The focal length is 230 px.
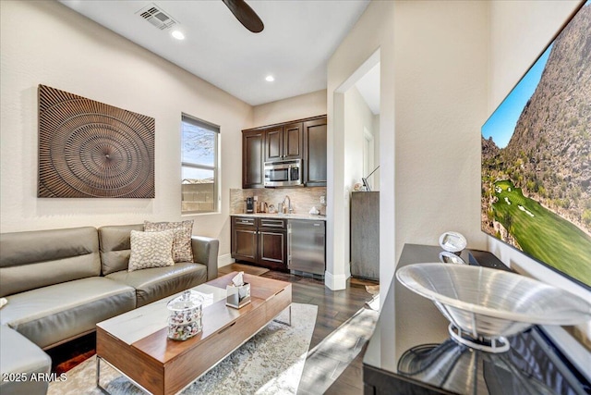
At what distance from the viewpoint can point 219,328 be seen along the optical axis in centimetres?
146

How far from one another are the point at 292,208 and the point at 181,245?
2.15 m

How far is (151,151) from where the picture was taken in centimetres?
304

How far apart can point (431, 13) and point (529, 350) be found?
2304 millimetres

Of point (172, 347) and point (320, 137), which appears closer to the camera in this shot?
point (172, 347)

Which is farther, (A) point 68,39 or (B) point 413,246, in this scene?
(A) point 68,39

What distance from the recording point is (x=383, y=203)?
2098 millimetres

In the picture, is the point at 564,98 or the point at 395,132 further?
the point at 395,132

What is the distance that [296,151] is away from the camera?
13.2 ft

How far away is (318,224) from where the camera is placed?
3.49 meters

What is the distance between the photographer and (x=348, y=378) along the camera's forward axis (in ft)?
5.11

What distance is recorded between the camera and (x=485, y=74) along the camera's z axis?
5.60 ft

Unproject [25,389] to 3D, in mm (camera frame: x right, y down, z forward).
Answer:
(-1180, 839, 1010)

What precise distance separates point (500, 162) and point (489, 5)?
1.32 m

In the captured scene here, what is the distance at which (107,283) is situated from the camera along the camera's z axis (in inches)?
81.0

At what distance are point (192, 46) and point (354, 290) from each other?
3788 mm

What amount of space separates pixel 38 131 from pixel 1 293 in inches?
55.3

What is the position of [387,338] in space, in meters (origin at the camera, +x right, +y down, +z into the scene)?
(0.25, 0.38, 0.62)

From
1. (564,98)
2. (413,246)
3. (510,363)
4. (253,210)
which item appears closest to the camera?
(510,363)

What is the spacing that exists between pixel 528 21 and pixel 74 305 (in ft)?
10.6

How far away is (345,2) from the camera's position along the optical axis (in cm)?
229

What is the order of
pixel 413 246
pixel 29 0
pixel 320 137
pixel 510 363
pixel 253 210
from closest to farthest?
pixel 510 363 < pixel 413 246 < pixel 29 0 < pixel 320 137 < pixel 253 210

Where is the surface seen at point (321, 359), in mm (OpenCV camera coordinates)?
(199, 1221, 1746)
